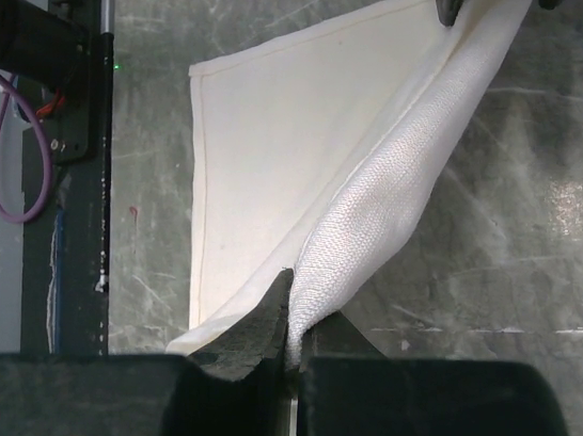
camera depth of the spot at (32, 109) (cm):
42.1
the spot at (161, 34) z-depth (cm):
36.5
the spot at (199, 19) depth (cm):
34.4
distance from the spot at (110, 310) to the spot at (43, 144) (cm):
17.5
